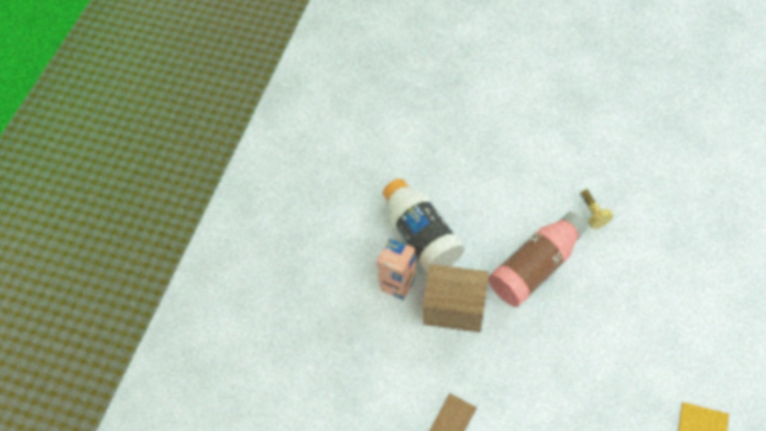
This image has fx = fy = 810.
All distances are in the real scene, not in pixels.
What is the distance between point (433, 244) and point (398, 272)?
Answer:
5.9 cm
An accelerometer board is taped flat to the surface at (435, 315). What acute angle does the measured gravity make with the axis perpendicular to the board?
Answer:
89 deg
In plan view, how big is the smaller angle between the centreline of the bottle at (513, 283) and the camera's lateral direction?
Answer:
43 deg
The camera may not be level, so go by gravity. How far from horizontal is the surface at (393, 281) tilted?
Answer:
90 deg
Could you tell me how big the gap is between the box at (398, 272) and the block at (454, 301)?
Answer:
1.7 cm
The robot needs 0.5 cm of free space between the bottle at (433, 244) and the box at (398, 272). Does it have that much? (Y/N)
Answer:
Y
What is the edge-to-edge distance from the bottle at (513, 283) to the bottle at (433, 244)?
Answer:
4.0 cm
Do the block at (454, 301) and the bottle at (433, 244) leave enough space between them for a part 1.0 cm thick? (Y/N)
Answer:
N
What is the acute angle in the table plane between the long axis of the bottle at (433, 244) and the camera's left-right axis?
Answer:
59 deg
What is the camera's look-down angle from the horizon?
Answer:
60 deg
